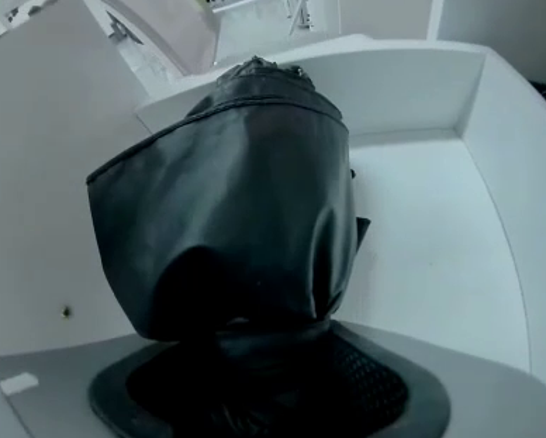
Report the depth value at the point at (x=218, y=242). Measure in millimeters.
approx. 80 millimeters
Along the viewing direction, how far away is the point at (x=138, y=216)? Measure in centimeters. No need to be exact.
approx. 9 centimeters
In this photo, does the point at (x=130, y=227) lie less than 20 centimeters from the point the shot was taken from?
yes
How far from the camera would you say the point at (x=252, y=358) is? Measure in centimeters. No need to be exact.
approx. 8 centimeters
